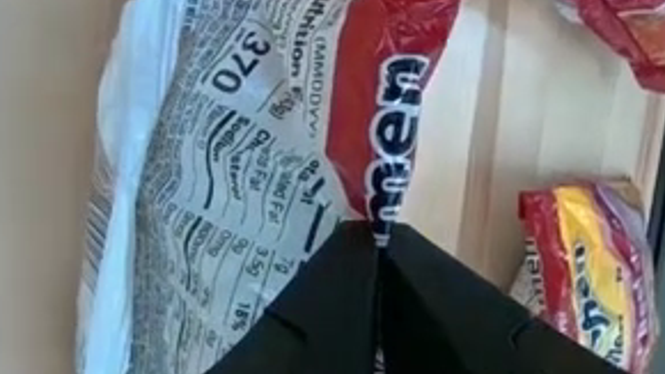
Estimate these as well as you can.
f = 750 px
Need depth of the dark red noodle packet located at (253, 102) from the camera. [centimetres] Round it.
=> ~12 cm.
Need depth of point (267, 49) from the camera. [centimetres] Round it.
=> ~12 cm.
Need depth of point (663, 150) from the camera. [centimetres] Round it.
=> ~37 cm.
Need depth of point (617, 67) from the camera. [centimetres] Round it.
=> ~32 cm.
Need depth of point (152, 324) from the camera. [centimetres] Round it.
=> ~14 cm.
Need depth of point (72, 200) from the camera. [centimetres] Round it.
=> ~19 cm.
